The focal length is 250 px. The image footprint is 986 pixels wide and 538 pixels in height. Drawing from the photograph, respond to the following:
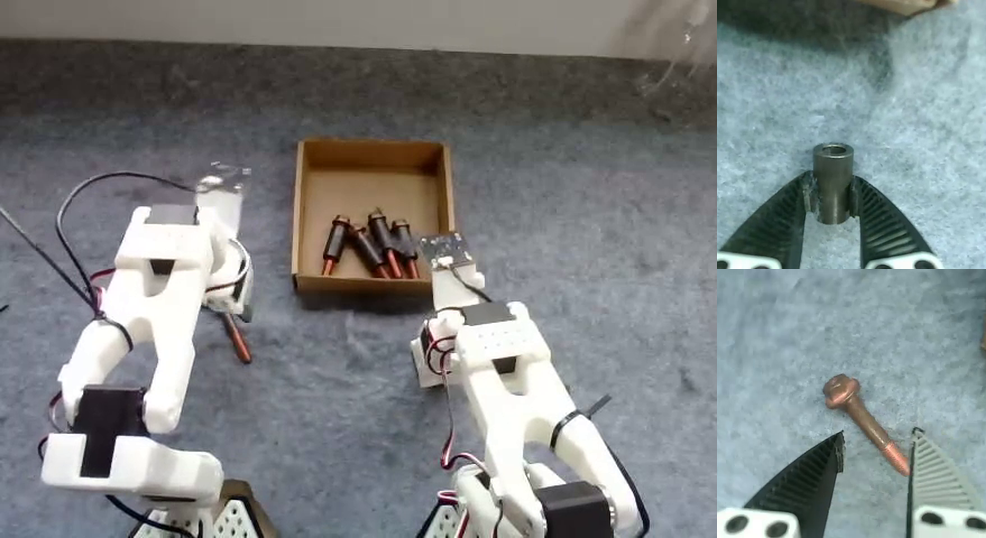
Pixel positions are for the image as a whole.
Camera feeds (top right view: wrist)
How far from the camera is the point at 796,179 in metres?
0.112

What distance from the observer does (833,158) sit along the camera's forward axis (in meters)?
0.105

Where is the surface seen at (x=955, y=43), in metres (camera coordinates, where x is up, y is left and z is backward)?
(0.037, -0.042, -0.104)

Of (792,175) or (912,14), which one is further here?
(792,175)

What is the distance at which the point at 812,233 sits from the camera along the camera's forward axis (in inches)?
5.38

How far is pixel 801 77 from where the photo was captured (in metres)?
0.109

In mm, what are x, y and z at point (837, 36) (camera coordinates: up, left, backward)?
(40, 6, -104)

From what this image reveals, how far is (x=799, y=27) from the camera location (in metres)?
0.103

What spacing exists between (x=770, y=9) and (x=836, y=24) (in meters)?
0.027

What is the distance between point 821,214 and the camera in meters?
0.114

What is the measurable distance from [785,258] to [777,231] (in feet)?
0.036

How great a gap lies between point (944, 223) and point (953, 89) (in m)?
0.070

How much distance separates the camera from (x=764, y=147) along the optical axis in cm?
12.0

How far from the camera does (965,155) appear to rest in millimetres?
117

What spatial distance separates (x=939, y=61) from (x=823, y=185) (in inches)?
2.84

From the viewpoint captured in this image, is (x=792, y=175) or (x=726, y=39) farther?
(x=792, y=175)

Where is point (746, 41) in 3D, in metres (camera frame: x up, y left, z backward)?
(0.039, 0.044, -0.105)

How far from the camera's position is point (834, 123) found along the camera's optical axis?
0.377 ft

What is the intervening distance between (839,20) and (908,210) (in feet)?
0.313

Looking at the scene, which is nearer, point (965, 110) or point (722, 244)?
point (965, 110)

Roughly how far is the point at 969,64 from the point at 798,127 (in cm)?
7.9
